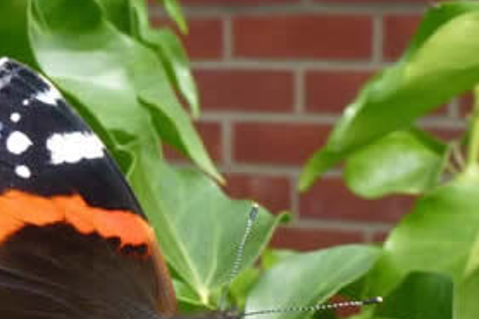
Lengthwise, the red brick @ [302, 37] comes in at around 0.2 m.
